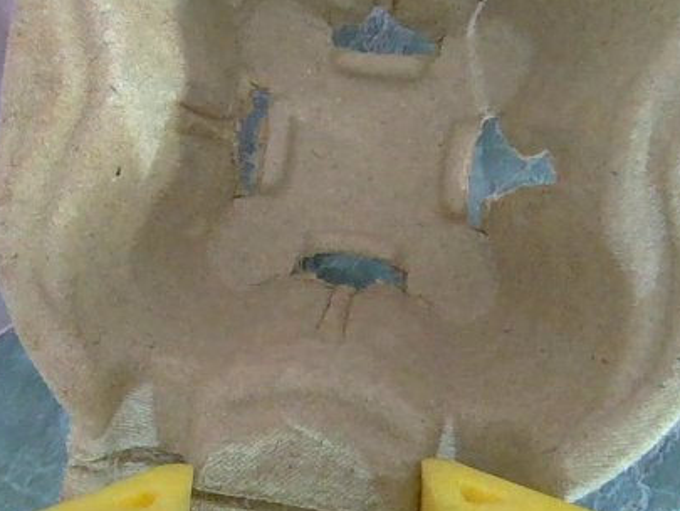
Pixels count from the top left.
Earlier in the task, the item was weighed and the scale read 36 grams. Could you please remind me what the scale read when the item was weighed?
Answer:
36 grams
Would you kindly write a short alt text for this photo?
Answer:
A close-up view of a brown moulded-fibre carrier with torn slots, seen above two yellow gripper fingers.
Is distance camera to the point at <618, 372> smaller than 6 in?
Answer:
Yes
Find the depth of the point at <24, 210>.
Answer:
About 3.4 in
what depth is the pulp tray located at <385, 236> at
Answer:
About 5.1 in
How much distance separates the camera from the point at <235, 446>?
Answer:
About 3.5 in
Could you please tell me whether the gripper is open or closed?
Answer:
The gripper is open, with a clear gap between its two fingers.
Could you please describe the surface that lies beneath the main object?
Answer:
A blue-grey, stone-like surface
